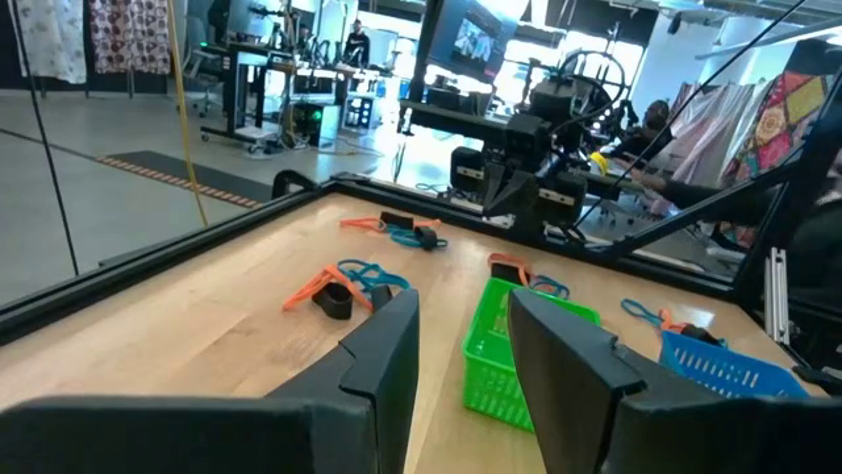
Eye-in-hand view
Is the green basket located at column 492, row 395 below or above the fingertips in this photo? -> In the photo, the green basket located at column 492, row 395 is below the fingertips.
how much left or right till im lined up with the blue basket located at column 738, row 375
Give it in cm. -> For the blue basket located at column 738, row 375: 28.8 cm right.
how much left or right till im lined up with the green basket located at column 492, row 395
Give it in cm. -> For the green basket located at column 492, row 395: 4.1 cm right.
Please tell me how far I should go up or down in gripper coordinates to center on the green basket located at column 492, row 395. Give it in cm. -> The gripper's vertical error to the green basket located at column 492, row 395, expressed in its own frame, is 16.5 cm down.
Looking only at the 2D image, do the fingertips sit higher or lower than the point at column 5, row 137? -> The fingertips are lower in the 2D image.
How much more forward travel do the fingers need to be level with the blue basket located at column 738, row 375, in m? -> 0.239 m.
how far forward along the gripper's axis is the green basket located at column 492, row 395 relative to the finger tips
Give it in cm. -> 16.8 cm along the approach axis.
